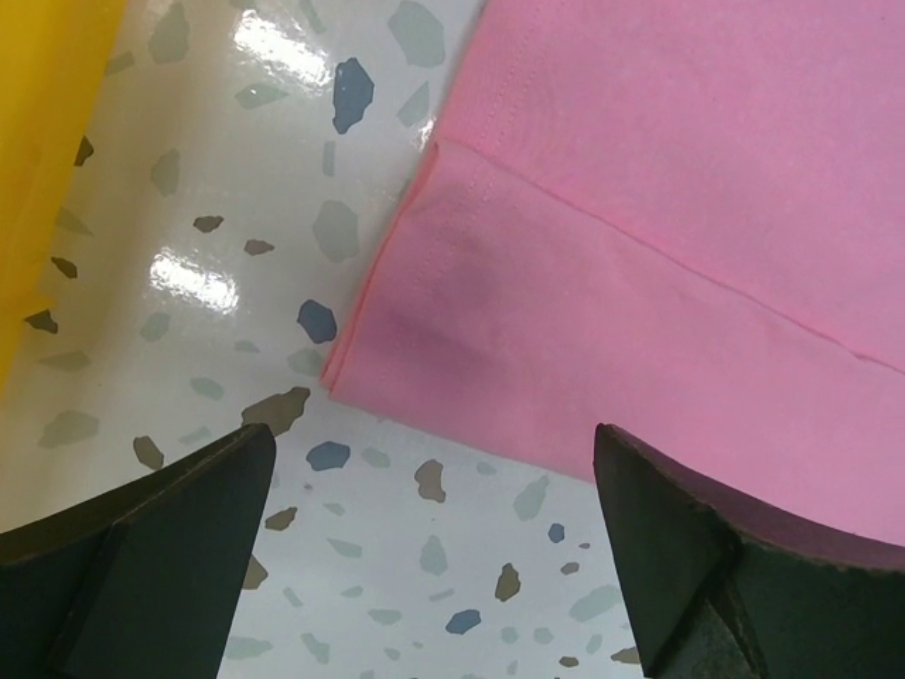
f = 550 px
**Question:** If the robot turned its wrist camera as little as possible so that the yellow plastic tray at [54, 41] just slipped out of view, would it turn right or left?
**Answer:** right

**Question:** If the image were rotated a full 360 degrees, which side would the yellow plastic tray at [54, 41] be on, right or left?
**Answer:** left

